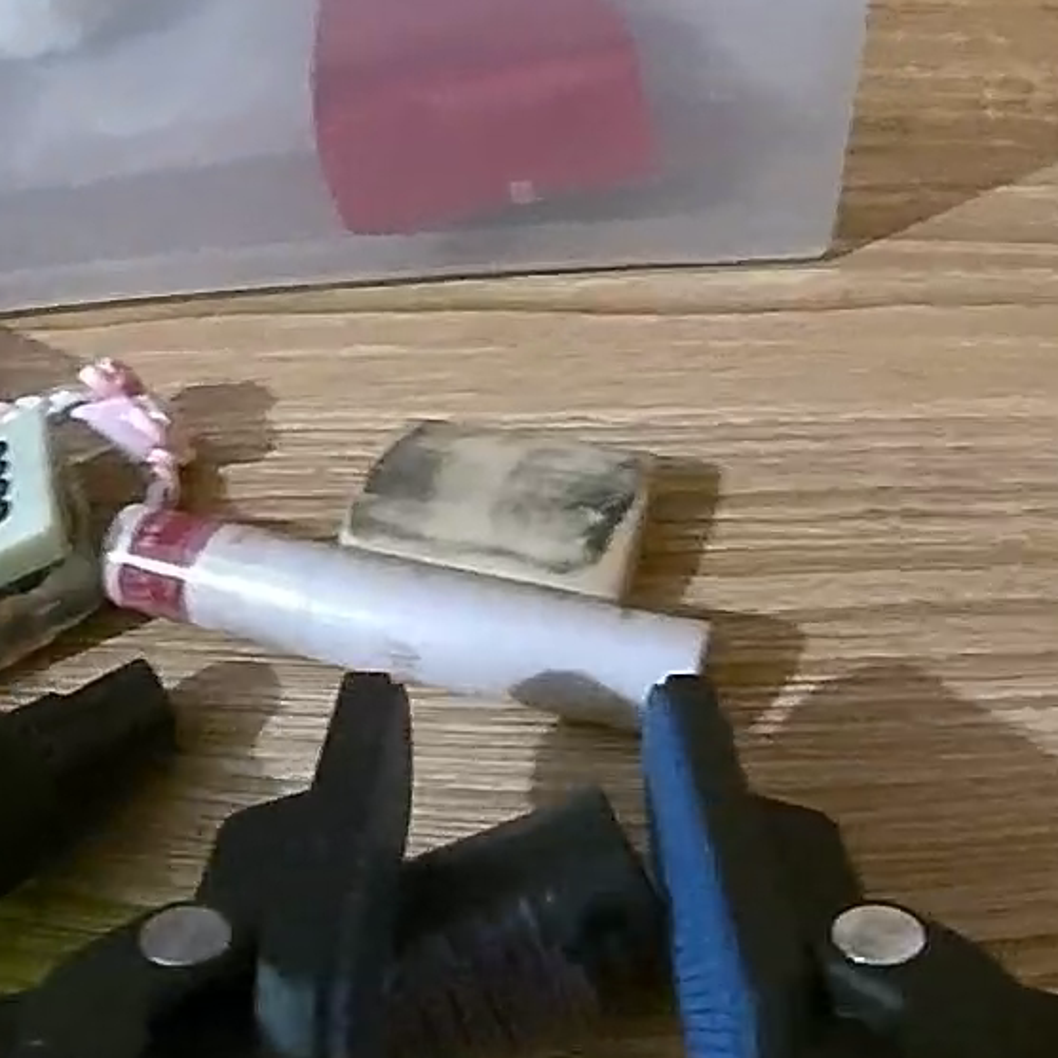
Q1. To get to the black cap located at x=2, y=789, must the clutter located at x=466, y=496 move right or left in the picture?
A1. left

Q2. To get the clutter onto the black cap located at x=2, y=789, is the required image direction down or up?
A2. down

